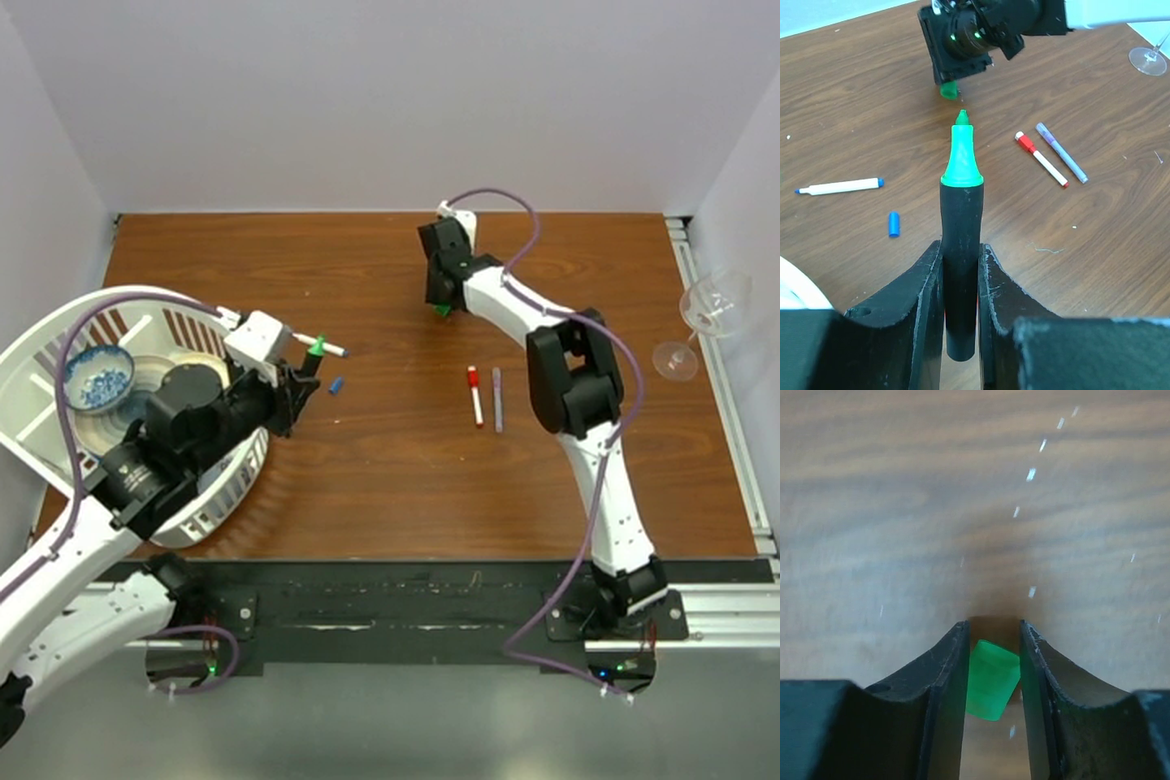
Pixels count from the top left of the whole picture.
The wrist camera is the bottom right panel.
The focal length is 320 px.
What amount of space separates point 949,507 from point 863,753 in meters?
0.13

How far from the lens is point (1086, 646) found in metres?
0.15

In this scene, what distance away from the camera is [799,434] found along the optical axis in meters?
0.15

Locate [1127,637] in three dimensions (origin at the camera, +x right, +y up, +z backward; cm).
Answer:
(7.4, -2.6, -15.0)

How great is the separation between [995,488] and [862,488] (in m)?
0.06

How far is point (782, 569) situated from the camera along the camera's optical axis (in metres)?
0.16

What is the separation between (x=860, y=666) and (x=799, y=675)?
32mm

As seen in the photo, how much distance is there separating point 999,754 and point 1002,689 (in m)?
0.04

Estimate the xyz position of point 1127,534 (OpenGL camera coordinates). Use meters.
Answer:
(0.072, 0.024, -0.146)

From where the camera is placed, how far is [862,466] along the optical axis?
0.15m

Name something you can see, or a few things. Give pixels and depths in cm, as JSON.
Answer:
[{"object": "small green cap", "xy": [992, 678], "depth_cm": 14.2}]

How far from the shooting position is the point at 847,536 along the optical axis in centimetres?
15.7

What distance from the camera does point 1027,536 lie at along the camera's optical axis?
150 mm

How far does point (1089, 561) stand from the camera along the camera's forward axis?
14.9 centimetres

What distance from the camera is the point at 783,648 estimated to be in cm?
16.4
